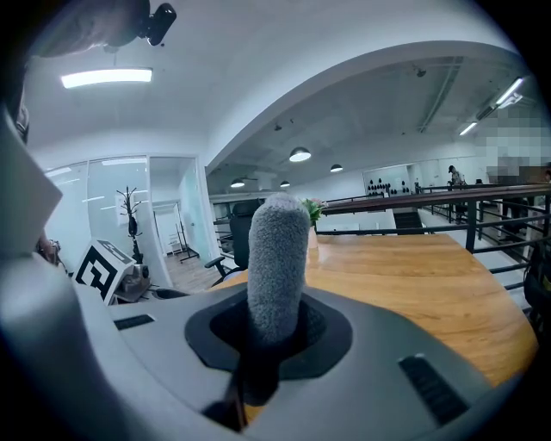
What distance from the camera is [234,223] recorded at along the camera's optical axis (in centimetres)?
142.7

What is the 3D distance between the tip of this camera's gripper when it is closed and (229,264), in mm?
2987

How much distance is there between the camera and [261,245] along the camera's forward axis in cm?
6.8

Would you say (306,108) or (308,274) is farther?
(306,108)

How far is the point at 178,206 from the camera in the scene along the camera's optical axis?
373.9 cm

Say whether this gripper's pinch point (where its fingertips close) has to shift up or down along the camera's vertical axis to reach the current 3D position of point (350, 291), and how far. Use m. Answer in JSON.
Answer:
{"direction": "down", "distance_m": 0.175}

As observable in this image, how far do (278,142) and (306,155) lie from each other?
4.742ft

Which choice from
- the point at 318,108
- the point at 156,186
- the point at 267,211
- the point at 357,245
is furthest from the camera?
the point at 156,186

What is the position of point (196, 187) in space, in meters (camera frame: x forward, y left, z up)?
(2.433, 1.650, 0.629)

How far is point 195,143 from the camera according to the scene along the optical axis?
87.35 inches

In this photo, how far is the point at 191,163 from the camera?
8.070ft

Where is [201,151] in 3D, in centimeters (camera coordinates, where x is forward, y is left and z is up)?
(234.9, 155.6, 139.9)

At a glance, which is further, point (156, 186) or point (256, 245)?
point (156, 186)

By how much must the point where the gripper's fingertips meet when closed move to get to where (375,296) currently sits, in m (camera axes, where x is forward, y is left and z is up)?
(0.172, -0.290, -0.172)

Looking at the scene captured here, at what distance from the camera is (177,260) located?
336.0 centimetres

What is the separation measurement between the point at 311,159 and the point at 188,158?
4572mm

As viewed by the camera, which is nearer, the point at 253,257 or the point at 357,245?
the point at 253,257

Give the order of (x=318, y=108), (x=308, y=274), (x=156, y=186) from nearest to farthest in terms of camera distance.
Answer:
(x=308, y=274)
(x=318, y=108)
(x=156, y=186)

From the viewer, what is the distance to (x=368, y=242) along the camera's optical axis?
0.655 m

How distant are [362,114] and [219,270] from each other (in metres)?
4.530

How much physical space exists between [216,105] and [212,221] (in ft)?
7.859

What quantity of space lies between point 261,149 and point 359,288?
4.648 metres

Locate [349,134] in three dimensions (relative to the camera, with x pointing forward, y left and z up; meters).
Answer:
(3.443, -2.371, 2.669)

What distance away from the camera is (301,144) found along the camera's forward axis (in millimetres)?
4026

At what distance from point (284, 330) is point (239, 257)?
1.412 metres

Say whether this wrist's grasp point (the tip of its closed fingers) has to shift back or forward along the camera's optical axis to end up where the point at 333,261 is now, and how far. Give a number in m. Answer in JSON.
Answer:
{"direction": "forward", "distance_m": 0.441}

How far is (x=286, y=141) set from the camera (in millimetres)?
3843
